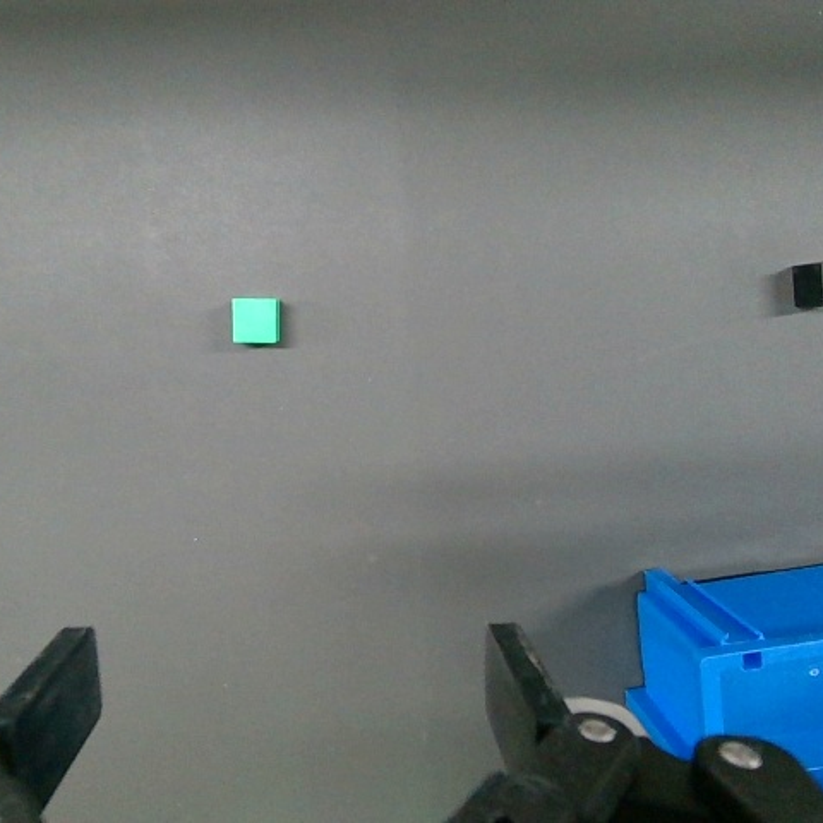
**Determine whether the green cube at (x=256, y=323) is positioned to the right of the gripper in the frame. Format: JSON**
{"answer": false}

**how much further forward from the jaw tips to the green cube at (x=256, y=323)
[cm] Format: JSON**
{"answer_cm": 39.1}

